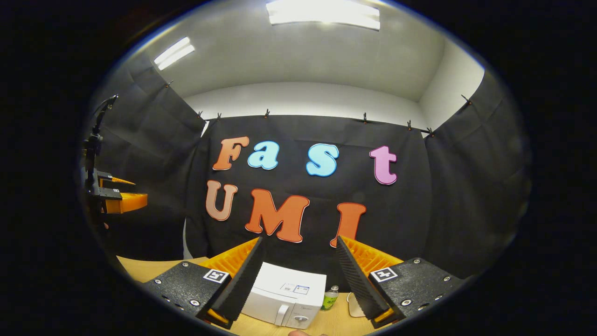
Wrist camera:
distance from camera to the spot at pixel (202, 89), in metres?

2.259m

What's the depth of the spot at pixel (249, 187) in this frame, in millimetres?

887mm

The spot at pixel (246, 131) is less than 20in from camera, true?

No

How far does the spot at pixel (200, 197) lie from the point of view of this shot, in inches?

37.7in

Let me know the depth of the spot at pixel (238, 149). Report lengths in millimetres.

1029mm

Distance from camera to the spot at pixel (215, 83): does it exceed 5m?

No

